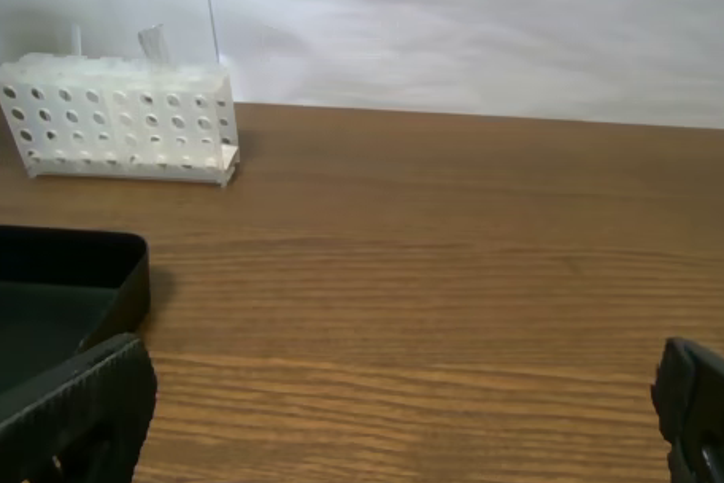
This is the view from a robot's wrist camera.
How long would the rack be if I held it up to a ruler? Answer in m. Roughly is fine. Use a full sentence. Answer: The span of the rack along its longest direction is 0.19 m.
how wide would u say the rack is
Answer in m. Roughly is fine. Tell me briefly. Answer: Edge to edge, the rack spans 0.10 m.
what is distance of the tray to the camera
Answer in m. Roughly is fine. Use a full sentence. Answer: The picture puts the tray at a depth of 0.33 m.
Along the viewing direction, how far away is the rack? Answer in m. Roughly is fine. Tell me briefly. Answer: The rack appears at a camera distance of 0.44 m.
